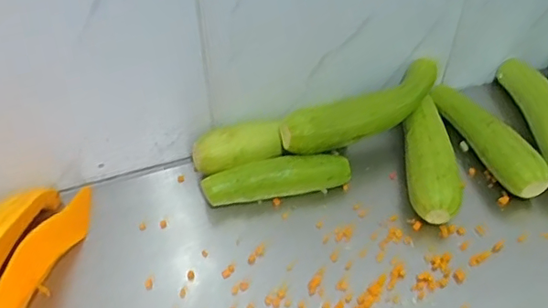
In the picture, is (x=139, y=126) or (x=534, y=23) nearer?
(x=139, y=126)

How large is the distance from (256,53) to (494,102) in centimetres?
51.4

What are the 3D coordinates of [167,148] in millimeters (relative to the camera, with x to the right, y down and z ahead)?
(-161, -8, 829)

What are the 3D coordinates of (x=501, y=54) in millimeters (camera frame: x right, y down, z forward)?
(431, -189, 1032)

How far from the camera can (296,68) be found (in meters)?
0.806

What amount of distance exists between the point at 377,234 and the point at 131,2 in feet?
1.455

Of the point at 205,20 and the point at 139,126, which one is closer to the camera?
the point at 205,20

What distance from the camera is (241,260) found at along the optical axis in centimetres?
72.9

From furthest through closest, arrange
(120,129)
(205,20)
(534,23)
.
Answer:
1. (534,23)
2. (120,129)
3. (205,20)

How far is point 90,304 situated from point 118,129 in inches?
9.43

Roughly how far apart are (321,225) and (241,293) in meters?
0.153

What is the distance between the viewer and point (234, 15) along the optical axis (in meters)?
0.710

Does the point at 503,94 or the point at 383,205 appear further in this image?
the point at 503,94

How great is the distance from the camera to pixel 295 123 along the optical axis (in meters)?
0.778

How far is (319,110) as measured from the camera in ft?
2.591

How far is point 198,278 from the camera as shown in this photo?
0.707m

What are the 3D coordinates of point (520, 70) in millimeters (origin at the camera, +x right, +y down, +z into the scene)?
(435, -147, 962)

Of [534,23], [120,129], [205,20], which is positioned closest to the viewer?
[205,20]

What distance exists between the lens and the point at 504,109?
0.994 m

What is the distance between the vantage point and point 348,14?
31.05 inches

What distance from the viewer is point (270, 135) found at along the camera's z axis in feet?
2.631

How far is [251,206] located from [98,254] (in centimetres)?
21.9

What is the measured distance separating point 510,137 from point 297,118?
1.059 feet
